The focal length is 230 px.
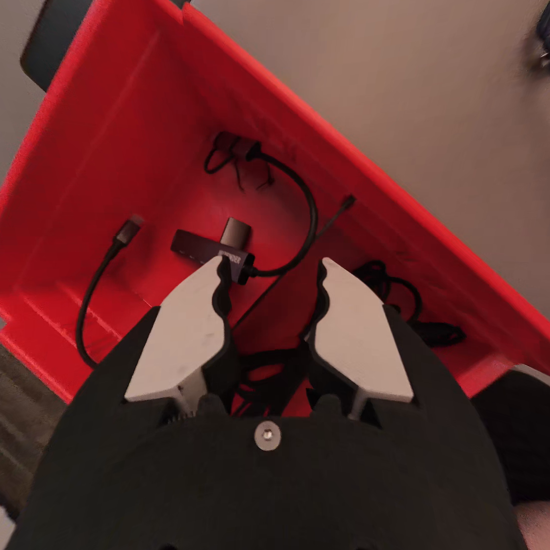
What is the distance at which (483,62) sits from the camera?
0.546ft

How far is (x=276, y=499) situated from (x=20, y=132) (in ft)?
1.220

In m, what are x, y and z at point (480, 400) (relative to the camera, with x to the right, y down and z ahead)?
(0.168, 0.103, 0.188)

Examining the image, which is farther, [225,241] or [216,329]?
[225,241]

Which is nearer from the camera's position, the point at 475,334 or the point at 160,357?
the point at 160,357

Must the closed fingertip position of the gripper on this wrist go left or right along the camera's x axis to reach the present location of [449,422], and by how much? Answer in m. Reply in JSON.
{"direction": "right", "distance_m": 0.042}

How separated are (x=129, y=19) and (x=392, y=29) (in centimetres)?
17.9

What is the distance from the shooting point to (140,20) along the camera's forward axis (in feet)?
0.371

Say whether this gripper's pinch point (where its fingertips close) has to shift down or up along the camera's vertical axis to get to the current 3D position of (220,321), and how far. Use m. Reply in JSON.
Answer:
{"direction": "down", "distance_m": 0.026}

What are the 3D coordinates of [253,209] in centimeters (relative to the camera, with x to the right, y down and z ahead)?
(-1.9, -5.8, 20.6)

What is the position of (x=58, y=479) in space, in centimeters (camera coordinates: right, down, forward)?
(-4.4, 4.2, 4.7)

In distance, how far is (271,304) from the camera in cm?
21.7

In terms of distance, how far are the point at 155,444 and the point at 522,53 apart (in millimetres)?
298

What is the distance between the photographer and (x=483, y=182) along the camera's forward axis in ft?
0.584

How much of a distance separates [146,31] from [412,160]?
190mm

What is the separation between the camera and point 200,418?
0.053m

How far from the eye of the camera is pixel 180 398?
0.062 m

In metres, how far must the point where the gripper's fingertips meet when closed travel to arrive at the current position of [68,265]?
0.171

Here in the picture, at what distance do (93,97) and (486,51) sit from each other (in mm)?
259

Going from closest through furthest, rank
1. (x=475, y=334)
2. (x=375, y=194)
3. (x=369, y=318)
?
(x=369, y=318) < (x=375, y=194) < (x=475, y=334)

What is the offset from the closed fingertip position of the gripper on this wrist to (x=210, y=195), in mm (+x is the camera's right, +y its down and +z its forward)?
(-58, -63, 66)

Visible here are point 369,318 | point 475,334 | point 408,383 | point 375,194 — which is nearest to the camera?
point 408,383

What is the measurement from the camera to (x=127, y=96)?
0.133 meters

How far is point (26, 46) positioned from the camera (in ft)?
0.714

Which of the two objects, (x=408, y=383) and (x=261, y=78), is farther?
(x=261, y=78)

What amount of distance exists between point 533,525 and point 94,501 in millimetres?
322

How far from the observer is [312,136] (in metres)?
0.105
